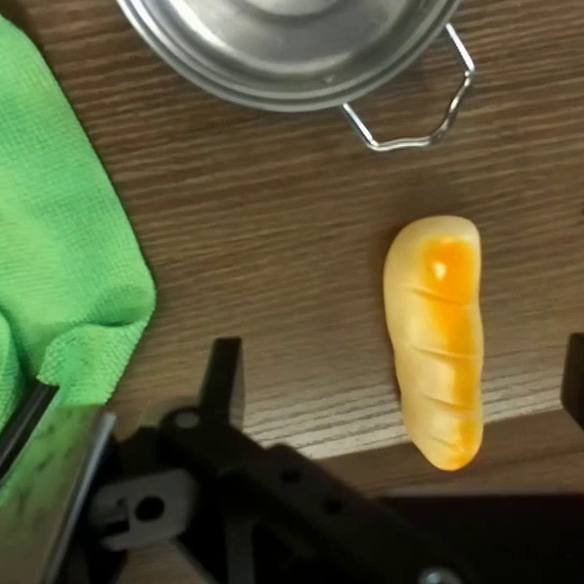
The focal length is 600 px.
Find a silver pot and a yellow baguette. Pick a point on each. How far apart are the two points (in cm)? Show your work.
Silver pot: pixel (282, 55), depth ≈ 18.8 cm
Yellow baguette: pixel (433, 260), depth ≈ 20.2 cm
Difference in the image plane ≈ 8.2 cm
Depth difference = 20.2 − 18.8 = 1.4 cm
Distance = √(difference in the image plane² + depth difference²) = √(8.2² + 1.4²) = 8.3 cm
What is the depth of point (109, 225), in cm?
20.7
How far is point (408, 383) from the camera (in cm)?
22.4
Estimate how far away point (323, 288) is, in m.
0.22
